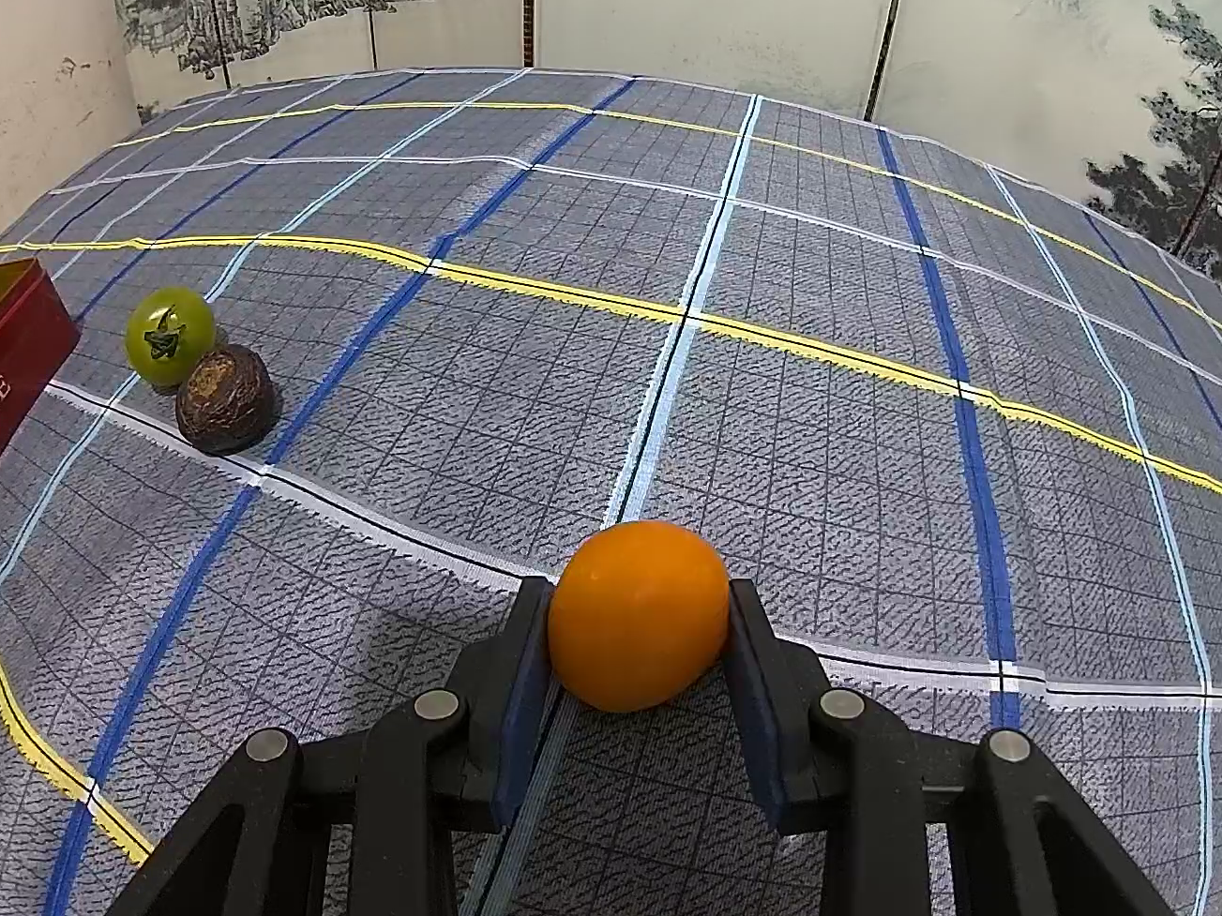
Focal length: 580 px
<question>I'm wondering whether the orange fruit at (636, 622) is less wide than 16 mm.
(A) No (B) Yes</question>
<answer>A</answer>
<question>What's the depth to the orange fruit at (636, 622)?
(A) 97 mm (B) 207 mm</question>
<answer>A</answer>
